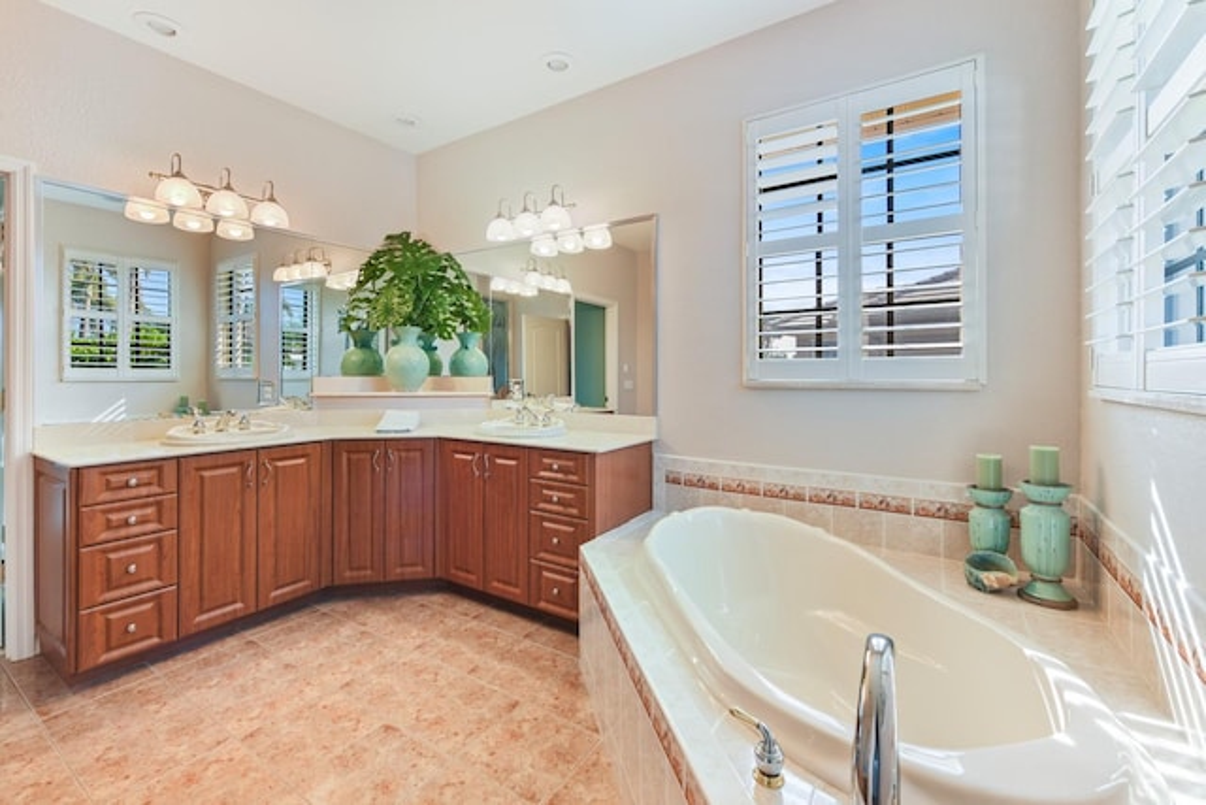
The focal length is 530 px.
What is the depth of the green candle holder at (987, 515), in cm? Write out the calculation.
Opposite edges: (990, 488), (989, 551)
Real size ≈ 22.3 cm
Size in pixels = √((990 - 989)² + (551 - 488)²) = 63 px
Depth = focal length · real size / size in pixels = 530 · 22.3 / 63 = 187.6 cm
